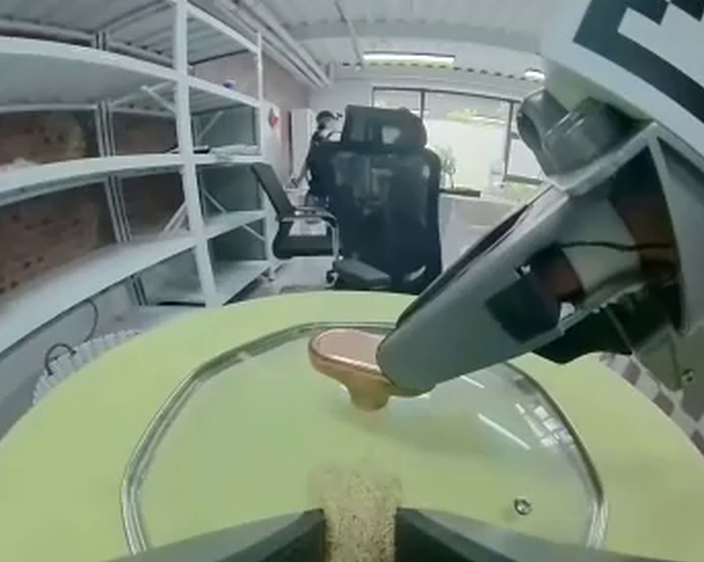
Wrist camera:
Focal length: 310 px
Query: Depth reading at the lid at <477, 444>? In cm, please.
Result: Roughly 18.2 cm.
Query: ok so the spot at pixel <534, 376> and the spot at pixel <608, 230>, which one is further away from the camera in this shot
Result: The spot at pixel <534, 376>.
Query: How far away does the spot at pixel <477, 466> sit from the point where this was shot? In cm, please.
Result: Roughly 16.4 cm.
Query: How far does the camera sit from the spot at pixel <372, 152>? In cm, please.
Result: Roughly 118.7 cm.
